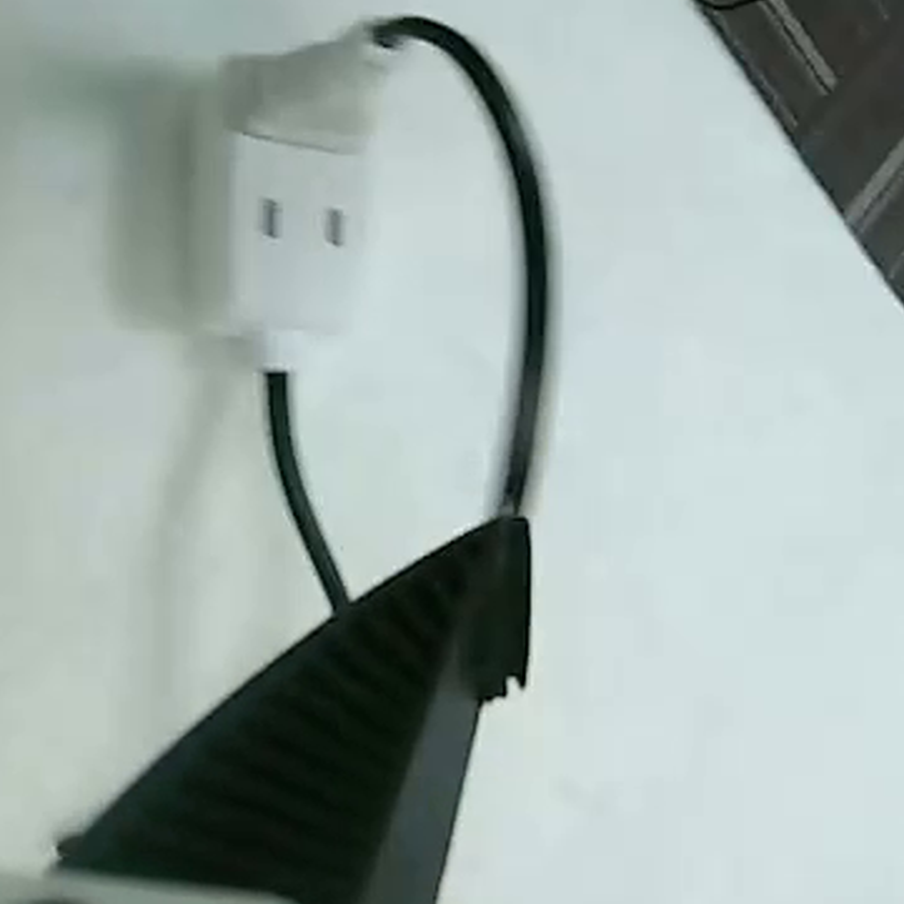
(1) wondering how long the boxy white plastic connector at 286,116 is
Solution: 6 cm
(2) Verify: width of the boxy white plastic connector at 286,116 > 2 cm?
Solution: yes
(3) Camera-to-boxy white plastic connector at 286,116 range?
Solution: 20 cm
